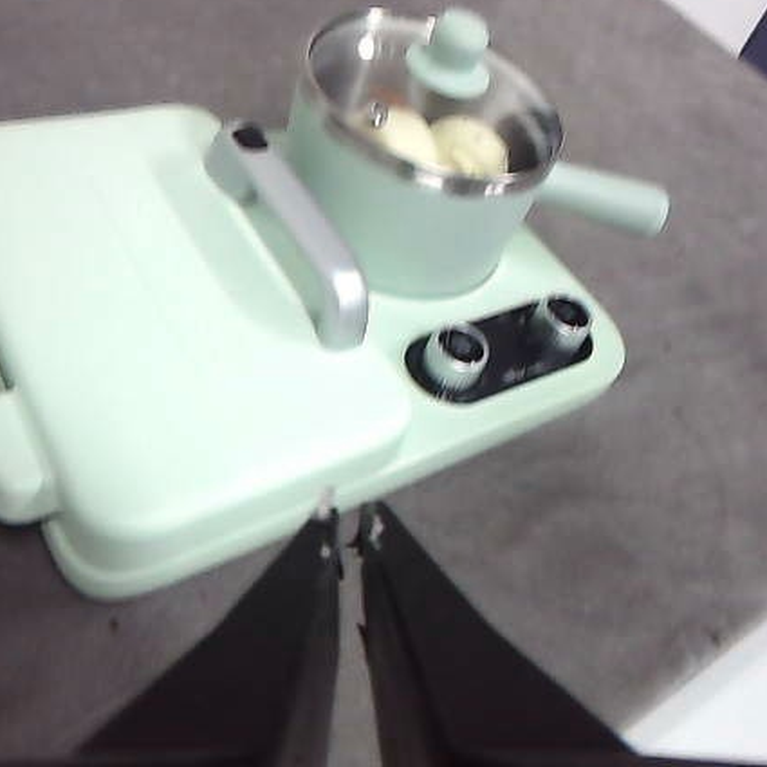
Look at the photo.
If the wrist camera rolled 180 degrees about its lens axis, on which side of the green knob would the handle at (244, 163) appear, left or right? right
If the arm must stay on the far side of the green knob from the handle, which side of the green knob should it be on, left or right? right
